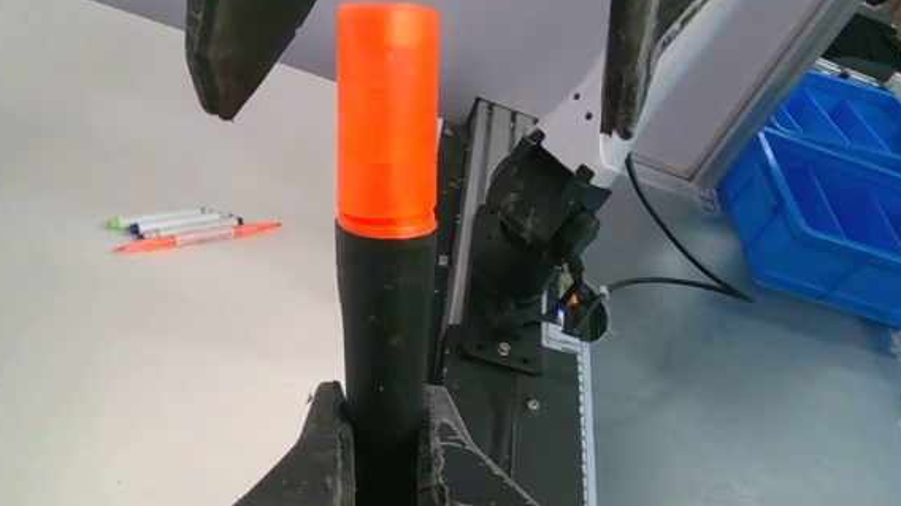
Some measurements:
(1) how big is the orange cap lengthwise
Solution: about 0.033 metres
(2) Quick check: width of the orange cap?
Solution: about 0.015 metres
